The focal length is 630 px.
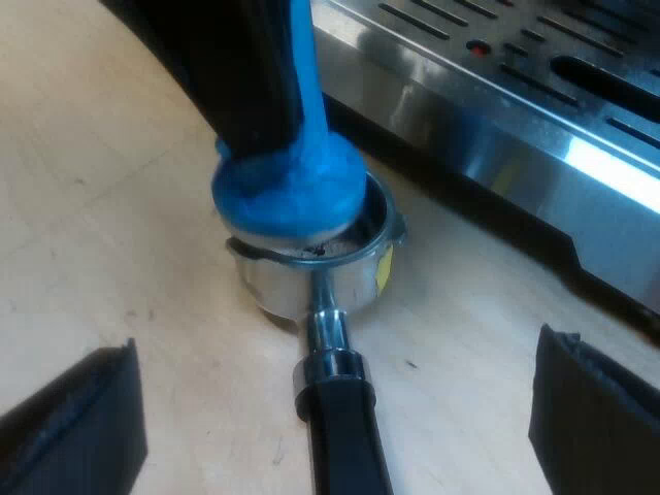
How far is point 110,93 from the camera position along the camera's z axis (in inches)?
12.40

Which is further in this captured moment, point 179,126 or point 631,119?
point 179,126

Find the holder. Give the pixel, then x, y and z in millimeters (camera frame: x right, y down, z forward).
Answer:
(309, 278), at (-10, 7, 212)

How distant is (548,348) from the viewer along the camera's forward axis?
0.104 m

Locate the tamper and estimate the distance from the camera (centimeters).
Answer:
(289, 191), 18.8 centimeters

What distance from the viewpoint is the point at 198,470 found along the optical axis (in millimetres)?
201

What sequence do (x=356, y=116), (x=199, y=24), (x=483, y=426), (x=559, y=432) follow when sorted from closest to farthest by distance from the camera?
(x=559, y=432)
(x=199, y=24)
(x=483, y=426)
(x=356, y=116)

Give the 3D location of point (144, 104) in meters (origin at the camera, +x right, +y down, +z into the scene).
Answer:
(-0.096, -0.076, 0.312)

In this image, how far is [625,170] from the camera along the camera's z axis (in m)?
0.230

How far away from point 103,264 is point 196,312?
4.4cm

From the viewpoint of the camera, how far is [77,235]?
0.257 m

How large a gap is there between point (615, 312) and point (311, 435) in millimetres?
141

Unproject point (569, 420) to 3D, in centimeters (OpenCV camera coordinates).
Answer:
(3.5, 2.5, 9.6)

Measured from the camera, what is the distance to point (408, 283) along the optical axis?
258 millimetres

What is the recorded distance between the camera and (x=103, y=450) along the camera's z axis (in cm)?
8.8

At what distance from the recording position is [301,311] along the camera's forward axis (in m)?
0.221

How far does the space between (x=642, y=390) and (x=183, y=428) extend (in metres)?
0.160

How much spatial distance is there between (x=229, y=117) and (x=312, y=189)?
34 millimetres
